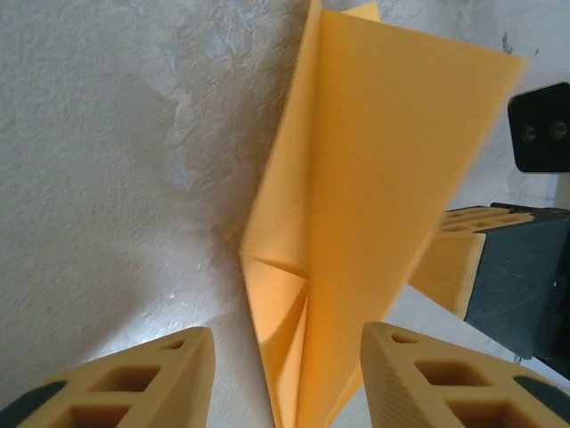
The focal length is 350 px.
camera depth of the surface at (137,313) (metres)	0.100
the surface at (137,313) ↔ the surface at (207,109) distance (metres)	0.064
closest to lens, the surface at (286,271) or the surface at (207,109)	surface at (207,109)
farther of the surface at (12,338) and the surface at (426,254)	surface at (426,254)
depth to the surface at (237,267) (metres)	0.124
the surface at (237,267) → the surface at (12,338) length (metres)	0.065
